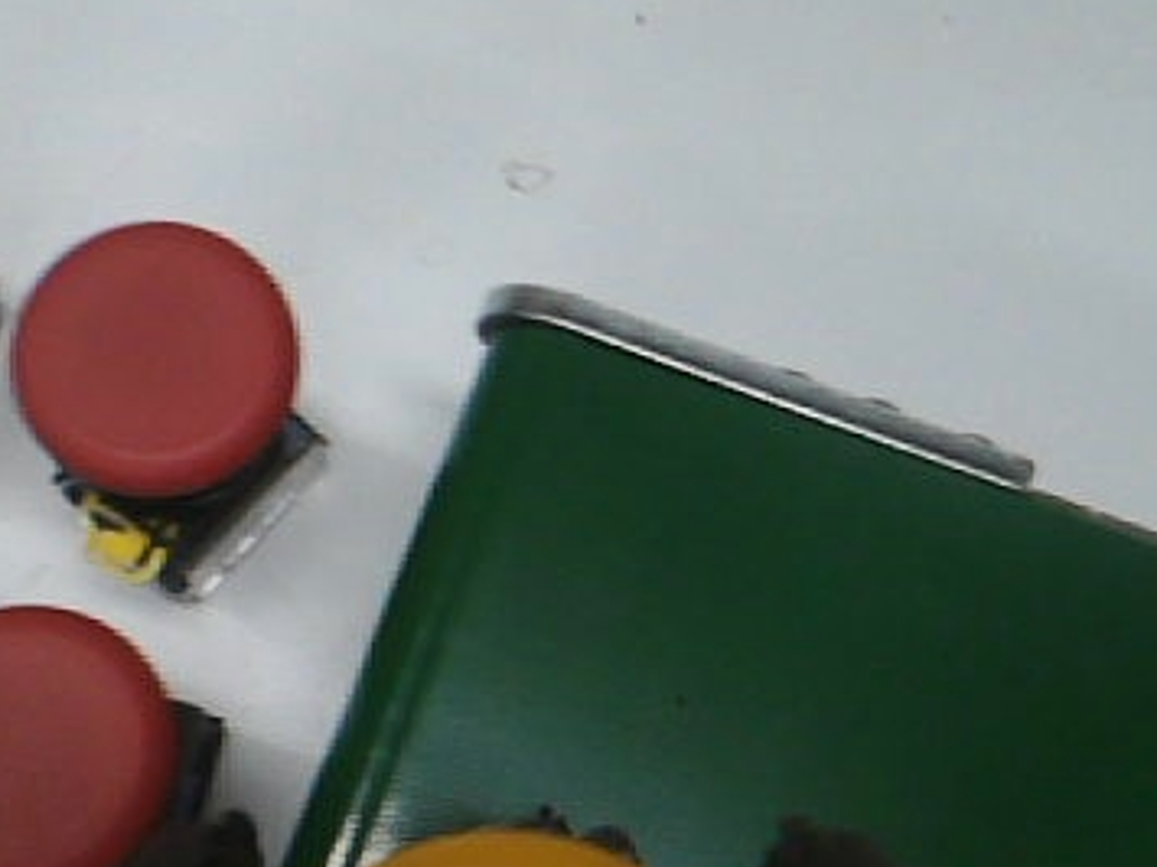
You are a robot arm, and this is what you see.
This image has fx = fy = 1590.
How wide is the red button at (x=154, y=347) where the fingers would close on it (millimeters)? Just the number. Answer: 38
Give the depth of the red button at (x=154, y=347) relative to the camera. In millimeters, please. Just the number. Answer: 215
